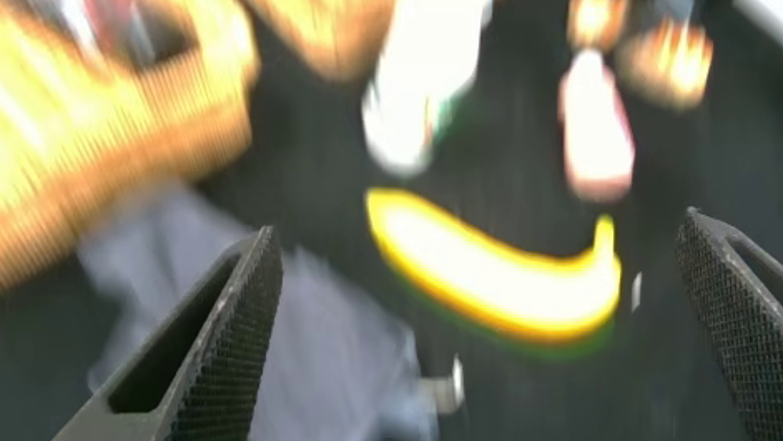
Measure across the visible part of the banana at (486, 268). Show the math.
Physical size ≈ 15.9 cm
Endpoints: (385, 255), (619, 285)
Apparent size = √((619 - 385)² + (285 - 255)²) = 236 px
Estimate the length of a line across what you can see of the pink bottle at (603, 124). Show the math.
Physical size ≈ 5.1 cm
Endpoints: (564, 129), (627, 122)
Apparent size = √((627 - 564)² + (129 - 122)²) = 63 px
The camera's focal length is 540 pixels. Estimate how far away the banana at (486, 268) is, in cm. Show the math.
Depth = focal length × physical size / apparent size = 540 × 15.9 / 236 = 36.4 cm
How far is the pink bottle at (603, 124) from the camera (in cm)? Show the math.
Depth = focal length × physical size / apparent size = 540 × 5.1 / 63 = 43.7 cm
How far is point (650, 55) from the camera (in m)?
0.503
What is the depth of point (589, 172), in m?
0.420
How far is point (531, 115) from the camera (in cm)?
44.7
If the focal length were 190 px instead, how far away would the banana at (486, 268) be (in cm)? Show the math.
Depth = focal length × physical size / apparent size = 190 × 15.9 / 236 = 12.8 cm
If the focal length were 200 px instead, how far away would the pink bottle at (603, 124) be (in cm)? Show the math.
Depth = focal length × physical size / apparent size = 200 × 5.1 / 63 = 16.2 cm
